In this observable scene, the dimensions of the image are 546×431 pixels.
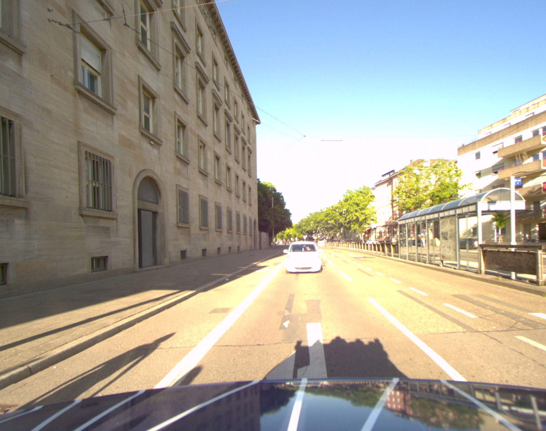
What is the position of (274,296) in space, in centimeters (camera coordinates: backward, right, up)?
(-802, 10, -246)

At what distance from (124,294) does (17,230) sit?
2.97m

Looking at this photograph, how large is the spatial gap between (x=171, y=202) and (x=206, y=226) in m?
4.94

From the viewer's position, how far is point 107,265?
1080 centimetres

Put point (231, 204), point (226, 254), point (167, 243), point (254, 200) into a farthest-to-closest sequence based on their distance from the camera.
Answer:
point (254, 200) > point (231, 204) > point (226, 254) > point (167, 243)

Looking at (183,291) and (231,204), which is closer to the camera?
(183,291)

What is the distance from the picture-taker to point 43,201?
861 cm

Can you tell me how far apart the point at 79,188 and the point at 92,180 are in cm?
61

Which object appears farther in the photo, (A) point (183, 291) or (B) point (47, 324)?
(A) point (183, 291)

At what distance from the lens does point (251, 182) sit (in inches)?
1506

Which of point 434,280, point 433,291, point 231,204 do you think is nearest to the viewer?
point 433,291

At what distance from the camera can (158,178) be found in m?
14.8

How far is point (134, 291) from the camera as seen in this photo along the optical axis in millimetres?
9064

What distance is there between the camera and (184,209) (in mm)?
17302

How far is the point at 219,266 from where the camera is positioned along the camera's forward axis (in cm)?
1686

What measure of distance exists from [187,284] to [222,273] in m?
3.38

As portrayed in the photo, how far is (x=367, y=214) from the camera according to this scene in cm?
6102

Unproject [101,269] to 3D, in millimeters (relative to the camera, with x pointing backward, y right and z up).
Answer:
(-10667, -6208, -2039)

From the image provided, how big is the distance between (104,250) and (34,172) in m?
3.32

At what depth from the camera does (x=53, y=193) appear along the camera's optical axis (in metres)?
8.97

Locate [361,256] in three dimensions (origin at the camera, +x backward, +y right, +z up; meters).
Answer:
(-21.72, 7.50, -3.48)

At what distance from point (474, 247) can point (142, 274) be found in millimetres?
34390

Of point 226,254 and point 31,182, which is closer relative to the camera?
point 31,182
